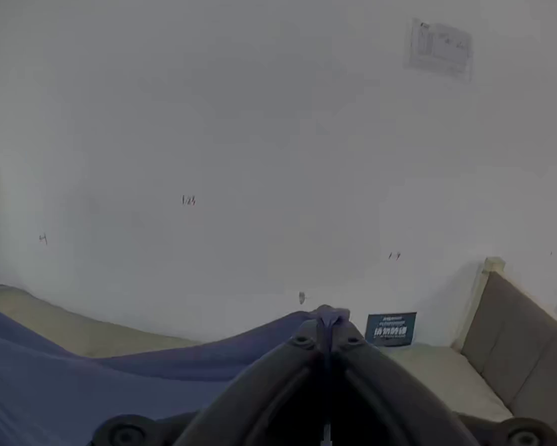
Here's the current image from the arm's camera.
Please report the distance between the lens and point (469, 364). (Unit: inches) 28.2 in
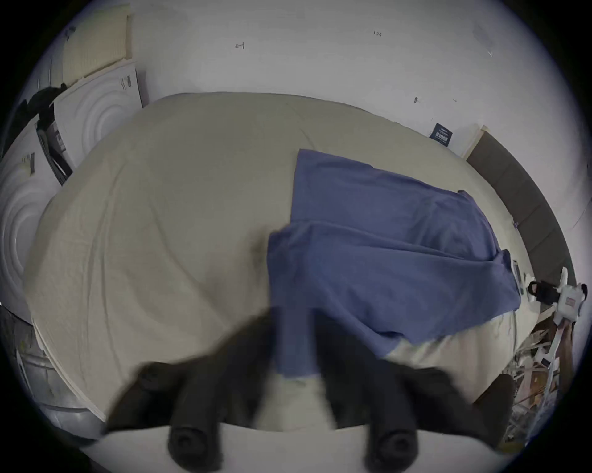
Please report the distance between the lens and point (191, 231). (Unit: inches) 7.5 in
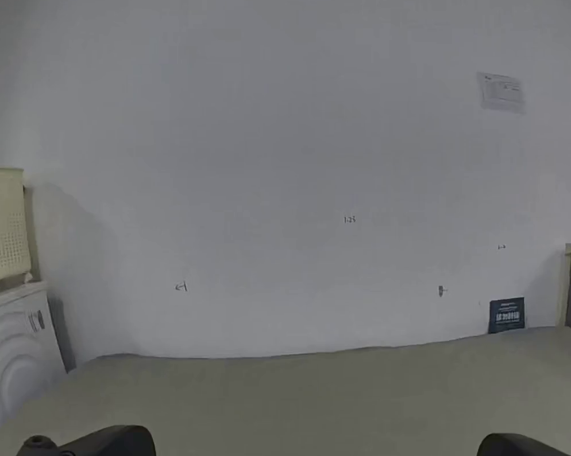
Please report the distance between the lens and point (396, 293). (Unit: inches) 44.5 in
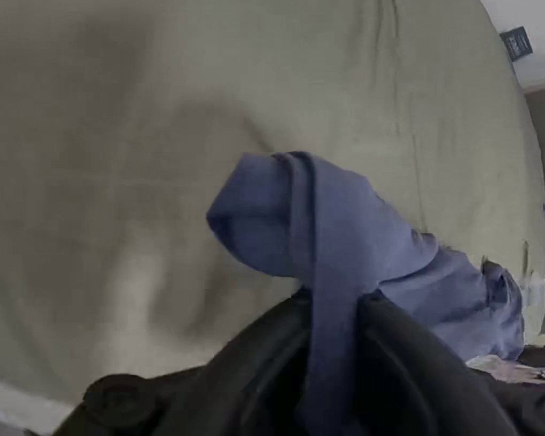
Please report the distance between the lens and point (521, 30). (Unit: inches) 31.0 in
